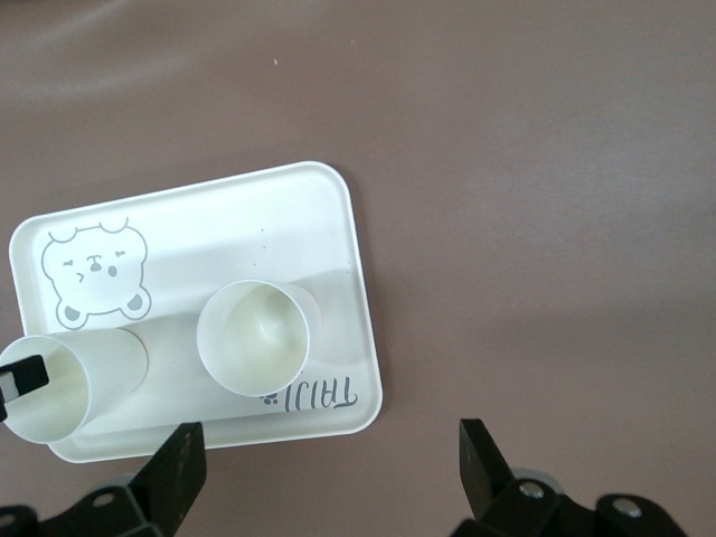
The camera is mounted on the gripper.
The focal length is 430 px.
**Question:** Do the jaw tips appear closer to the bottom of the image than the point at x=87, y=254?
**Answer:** yes

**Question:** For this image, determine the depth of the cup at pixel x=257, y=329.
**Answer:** 35.9 centimeters

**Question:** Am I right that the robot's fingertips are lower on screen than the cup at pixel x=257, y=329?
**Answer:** yes

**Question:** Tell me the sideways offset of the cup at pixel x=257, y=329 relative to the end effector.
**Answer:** left 7.3 centimeters

